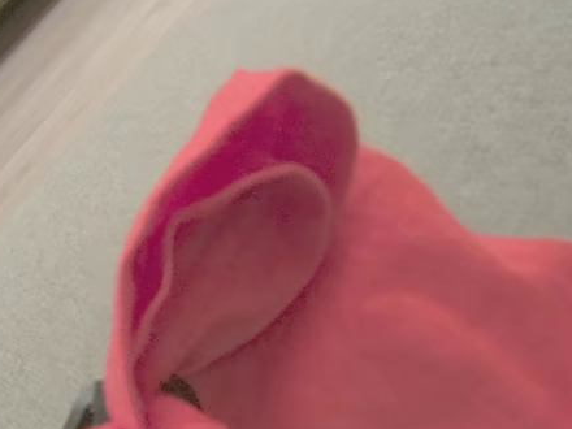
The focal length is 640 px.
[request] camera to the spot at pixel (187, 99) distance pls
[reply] Roughly 18.6 inches from the viewpoint.
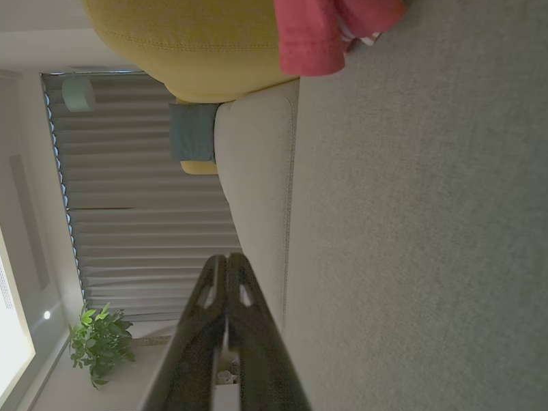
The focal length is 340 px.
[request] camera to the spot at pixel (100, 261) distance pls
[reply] Roughly 149.8 inches from the viewpoint.
